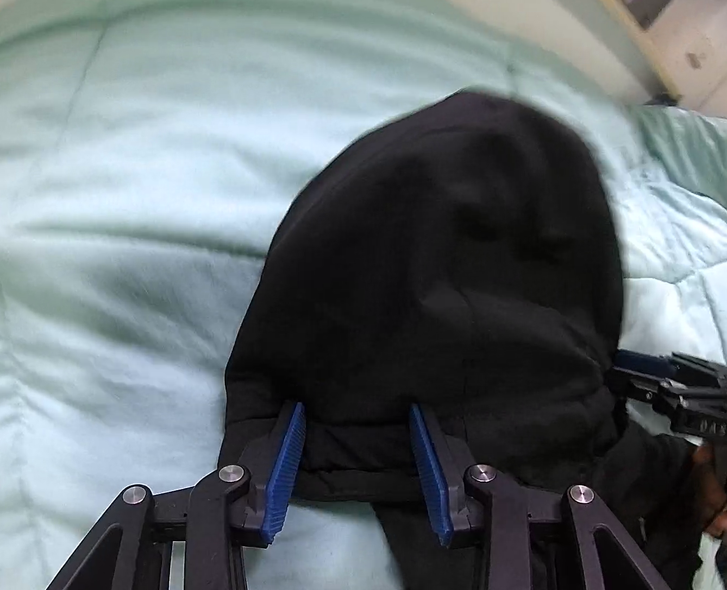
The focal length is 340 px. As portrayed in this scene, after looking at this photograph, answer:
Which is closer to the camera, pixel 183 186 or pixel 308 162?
pixel 183 186

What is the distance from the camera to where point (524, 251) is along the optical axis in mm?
125

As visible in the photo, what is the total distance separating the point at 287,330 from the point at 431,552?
0.358ft

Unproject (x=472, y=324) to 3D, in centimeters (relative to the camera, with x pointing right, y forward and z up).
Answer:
(3.8, 11.1, -1.0)

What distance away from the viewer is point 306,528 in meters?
0.10

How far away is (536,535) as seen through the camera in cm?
5.8

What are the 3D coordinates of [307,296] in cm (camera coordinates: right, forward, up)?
(-1.8, 10.5, 0.0)

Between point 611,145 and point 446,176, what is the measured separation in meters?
0.43

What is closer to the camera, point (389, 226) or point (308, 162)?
point (389, 226)

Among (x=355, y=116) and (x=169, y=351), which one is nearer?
(x=169, y=351)

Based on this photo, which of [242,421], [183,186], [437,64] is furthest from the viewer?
[437,64]

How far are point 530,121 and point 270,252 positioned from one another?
116mm

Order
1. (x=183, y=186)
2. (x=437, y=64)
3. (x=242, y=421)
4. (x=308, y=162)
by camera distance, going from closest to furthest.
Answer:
(x=242, y=421)
(x=183, y=186)
(x=308, y=162)
(x=437, y=64)

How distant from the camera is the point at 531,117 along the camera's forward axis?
0.369ft

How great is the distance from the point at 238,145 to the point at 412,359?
0.13m

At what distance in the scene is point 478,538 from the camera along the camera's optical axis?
0.06 m

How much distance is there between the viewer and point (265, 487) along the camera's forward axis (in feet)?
0.23

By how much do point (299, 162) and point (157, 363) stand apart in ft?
0.37

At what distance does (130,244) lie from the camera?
108 millimetres

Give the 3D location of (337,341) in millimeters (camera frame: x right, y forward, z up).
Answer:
(-9, 110, -15)

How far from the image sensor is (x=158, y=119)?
131 millimetres

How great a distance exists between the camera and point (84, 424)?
0.08 meters

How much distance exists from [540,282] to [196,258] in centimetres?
14.1
